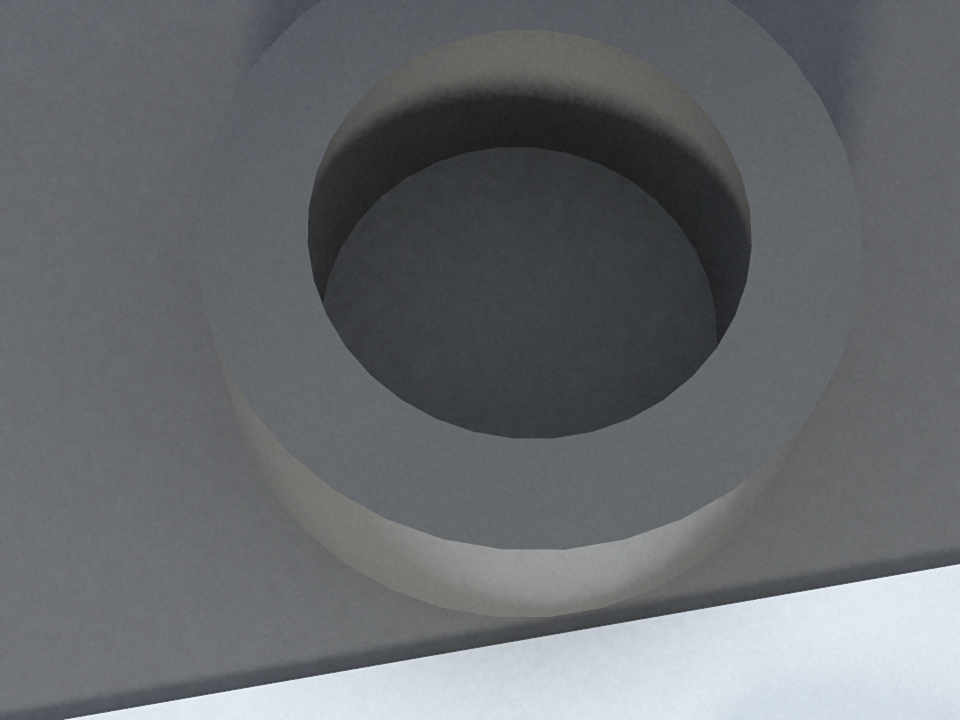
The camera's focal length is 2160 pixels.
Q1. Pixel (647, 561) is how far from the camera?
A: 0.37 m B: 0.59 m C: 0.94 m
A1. A: 0.37 m

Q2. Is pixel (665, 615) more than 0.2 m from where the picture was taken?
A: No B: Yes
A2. B: Yes

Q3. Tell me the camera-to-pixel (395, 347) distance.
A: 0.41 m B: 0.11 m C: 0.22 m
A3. A: 0.41 m

